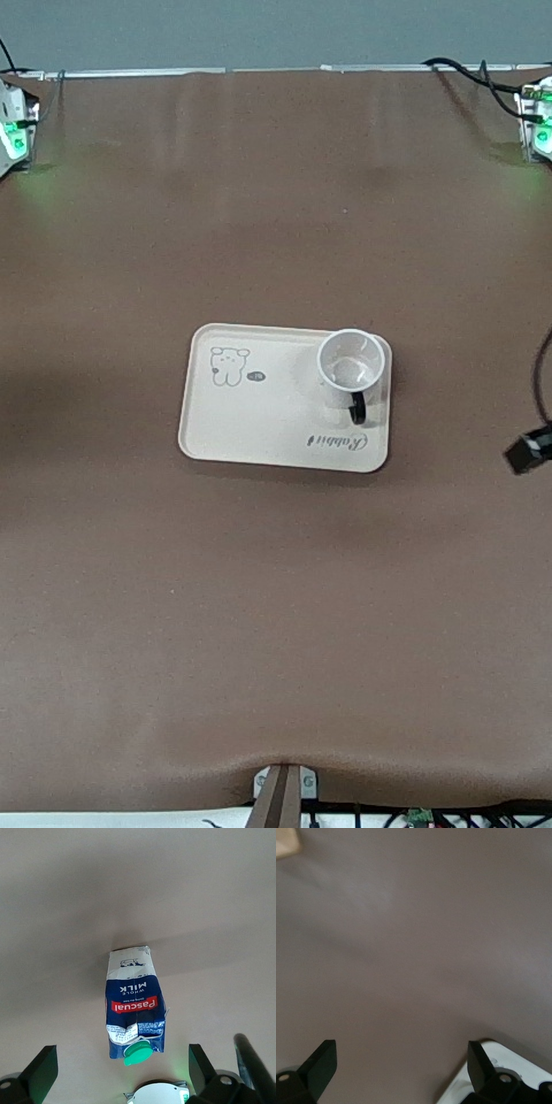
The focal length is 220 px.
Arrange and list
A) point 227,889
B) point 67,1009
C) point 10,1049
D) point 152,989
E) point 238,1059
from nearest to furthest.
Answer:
point 238,1059
point 152,989
point 227,889
point 67,1009
point 10,1049

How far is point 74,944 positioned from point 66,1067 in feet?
1.20

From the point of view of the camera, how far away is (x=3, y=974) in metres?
0.42

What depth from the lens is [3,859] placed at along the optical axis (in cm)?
32.3

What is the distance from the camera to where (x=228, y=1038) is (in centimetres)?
55.6

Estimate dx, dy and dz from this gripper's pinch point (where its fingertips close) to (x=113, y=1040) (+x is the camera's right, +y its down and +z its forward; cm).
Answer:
(-1.4, 1.9, 7.4)

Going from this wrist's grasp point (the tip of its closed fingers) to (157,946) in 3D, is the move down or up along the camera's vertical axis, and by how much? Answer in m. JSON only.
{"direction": "up", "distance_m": 0.096}

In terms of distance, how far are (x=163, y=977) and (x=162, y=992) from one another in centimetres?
3.8

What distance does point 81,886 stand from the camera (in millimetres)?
348

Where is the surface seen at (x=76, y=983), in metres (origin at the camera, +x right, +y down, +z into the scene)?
(-0.123, 0.035, 0.443)

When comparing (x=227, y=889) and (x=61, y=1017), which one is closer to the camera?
(x=227, y=889)

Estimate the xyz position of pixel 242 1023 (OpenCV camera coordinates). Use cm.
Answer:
(25.1, 13.8, 52.9)

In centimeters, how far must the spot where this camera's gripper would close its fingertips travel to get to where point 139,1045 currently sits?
8.6

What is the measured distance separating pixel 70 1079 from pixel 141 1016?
0.49 meters

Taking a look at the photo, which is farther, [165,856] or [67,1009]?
[67,1009]

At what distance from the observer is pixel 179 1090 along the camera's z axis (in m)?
0.63

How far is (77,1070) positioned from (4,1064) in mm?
184

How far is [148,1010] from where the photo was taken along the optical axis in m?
0.25

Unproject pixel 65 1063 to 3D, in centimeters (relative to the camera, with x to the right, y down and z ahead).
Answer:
(-18.9, 25.3, 57.3)

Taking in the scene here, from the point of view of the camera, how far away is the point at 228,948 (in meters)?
0.42

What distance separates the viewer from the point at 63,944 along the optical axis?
0.40 metres

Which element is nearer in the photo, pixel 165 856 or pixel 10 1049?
pixel 165 856

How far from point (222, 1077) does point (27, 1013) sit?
1.531 feet

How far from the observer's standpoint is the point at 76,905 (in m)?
0.36

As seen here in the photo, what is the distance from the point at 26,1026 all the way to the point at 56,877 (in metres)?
0.34

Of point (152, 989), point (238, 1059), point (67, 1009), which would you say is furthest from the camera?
point (67, 1009)

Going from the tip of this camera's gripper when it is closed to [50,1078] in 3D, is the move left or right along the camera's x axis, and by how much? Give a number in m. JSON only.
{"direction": "left", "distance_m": 0.044}
